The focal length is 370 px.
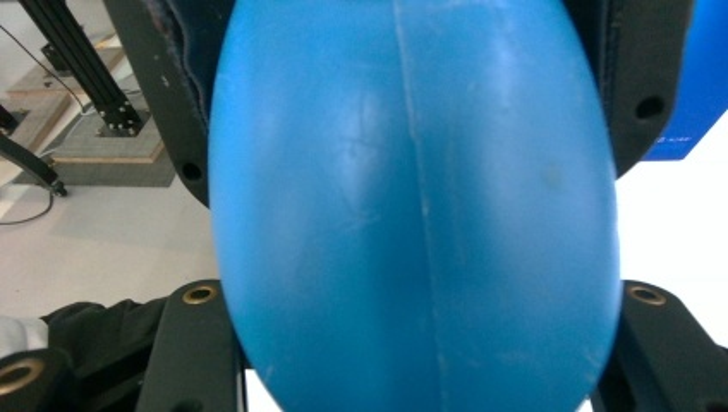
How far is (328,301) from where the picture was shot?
58 mm

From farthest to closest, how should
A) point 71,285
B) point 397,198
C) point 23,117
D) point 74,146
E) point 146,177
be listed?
point 23,117
point 74,146
point 146,177
point 71,285
point 397,198

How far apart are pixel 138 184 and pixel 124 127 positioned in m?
0.313

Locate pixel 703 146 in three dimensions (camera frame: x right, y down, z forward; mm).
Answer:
(331, -57, 361)

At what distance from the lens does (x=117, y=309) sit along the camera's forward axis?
413mm

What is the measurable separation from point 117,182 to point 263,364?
1553 millimetres

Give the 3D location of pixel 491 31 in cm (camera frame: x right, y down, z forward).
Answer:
(1.9, -2.6, 5.6)

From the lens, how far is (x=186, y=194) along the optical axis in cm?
128.9

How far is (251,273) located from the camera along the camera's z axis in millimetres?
61

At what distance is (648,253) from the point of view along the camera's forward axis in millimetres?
290

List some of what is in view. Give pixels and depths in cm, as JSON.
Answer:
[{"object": "blue bottle", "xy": [412, 198], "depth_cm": 5.5}]

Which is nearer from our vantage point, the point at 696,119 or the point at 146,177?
the point at 696,119

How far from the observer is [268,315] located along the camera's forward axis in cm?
6.1

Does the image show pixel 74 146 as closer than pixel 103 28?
Yes

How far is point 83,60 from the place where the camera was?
1.279 metres

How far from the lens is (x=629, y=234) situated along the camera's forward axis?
0.302 meters

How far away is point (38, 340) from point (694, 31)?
2.051ft

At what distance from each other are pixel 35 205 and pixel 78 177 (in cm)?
15.7
